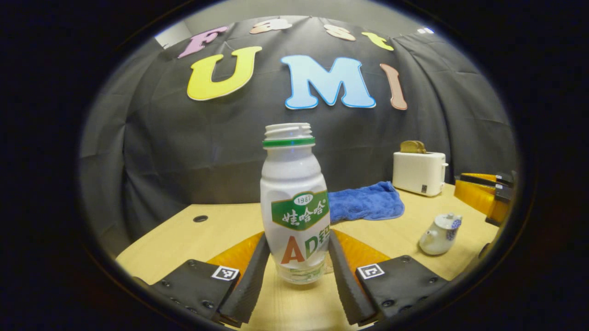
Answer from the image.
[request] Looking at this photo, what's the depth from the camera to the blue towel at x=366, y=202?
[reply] About 37.2 centimetres from the camera.
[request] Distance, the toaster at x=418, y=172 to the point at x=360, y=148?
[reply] Straight line: 25.8 centimetres.
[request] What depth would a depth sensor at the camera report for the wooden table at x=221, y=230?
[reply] Around 33.1 centimetres.
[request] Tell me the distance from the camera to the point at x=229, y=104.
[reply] I'd say 43.0 centimetres.
